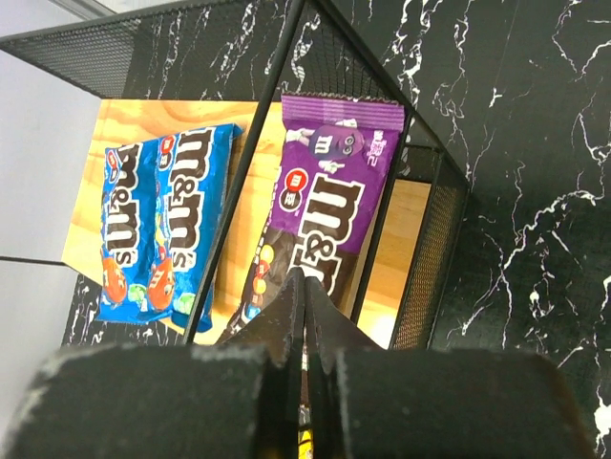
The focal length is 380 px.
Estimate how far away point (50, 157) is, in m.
0.625
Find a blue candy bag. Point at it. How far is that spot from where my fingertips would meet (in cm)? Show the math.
Where the fingertips would meet: at (304, 282), depth: about 14.9 cm
Blue candy bag: at (192, 157), depth: about 21.8 cm
Ahead = object depth - fingertip depth = 21.8 - 14.9 = 6.9 cm
Right of the fingertips: about -6.6 cm
Down from the fingertips: about -6.4 cm
Total distance = sqrt(ahead^2 + right^2 + down^2) = sqrt(6.9^2 + (-6.6)^2 + (-6.4)^2) = 11.5 cm
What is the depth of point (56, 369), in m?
0.032
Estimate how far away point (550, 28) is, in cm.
29.1
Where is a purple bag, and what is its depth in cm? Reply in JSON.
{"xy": [340, 142], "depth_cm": 17.1}
